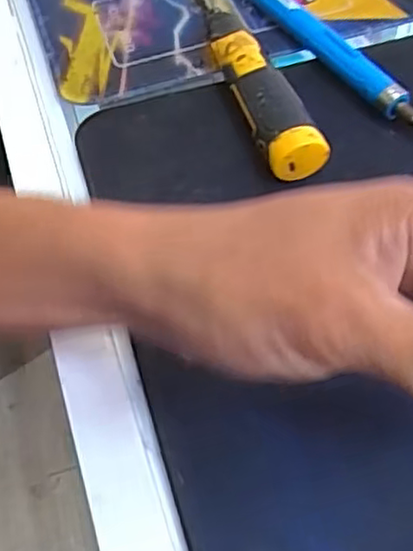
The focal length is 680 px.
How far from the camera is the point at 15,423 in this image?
142.8cm

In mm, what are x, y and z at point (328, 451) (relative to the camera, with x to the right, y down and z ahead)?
(51, 73, 286)

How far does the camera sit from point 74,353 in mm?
319

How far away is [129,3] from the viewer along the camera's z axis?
46.1cm

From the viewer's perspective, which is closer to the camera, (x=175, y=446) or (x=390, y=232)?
(x=390, y=232)

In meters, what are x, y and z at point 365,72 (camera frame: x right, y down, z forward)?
(0.094, -0.120, 0.391)

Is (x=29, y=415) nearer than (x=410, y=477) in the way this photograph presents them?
No

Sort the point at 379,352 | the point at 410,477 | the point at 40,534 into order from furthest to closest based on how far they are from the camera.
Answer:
1. the point at 40,534
2. the point at 410,477
3. the point at 379,352

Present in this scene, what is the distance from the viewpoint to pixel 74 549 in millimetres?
1277

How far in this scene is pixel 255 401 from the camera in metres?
0.30

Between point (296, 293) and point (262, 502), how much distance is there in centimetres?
12.1

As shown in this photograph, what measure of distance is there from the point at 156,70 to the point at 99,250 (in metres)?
0.22

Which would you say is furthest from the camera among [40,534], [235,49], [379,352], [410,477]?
[40,534]

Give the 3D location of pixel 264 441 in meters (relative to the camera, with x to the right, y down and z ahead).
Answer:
(0.025, 0.070, 0.293)

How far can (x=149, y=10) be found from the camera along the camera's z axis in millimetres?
457

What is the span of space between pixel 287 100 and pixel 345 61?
0.195 feet

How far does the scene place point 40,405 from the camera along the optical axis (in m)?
1.43

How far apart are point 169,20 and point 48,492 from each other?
3.668ft

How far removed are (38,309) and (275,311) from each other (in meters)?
0.11

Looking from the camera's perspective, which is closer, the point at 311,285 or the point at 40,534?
the point at 311,285

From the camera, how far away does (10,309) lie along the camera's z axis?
0.27m

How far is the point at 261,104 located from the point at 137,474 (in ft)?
0.67

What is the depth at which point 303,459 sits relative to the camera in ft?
0.94
